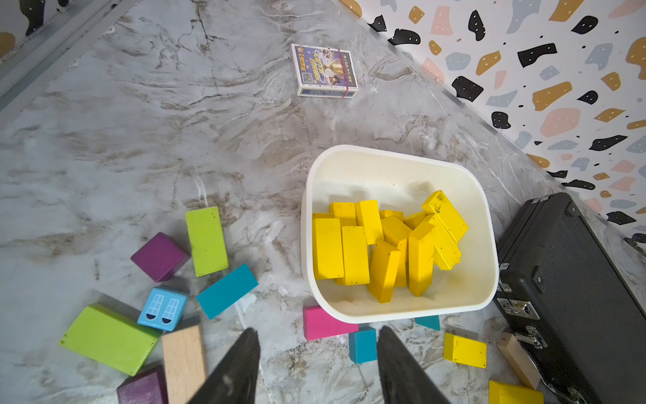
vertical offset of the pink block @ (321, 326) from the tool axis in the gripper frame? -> down: 12.1 cm
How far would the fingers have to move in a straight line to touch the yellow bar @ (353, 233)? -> 16.0 cm
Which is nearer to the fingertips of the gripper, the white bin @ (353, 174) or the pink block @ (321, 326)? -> the pink block
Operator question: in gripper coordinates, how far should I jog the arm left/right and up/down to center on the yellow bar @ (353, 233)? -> right: 3.7 cm / down: 4.5 cm
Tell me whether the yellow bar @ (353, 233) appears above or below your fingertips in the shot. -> above
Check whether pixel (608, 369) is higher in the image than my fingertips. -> no
